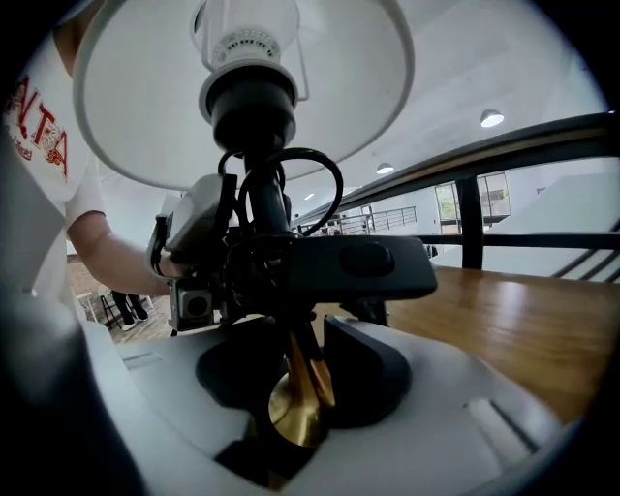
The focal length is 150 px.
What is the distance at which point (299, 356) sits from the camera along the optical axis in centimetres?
8.3

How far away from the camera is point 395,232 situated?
545.9 cm

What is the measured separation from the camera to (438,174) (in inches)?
12.30

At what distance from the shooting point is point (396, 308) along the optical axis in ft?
0.74

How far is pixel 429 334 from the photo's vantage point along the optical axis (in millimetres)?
144

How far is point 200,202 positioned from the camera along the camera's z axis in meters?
0.06
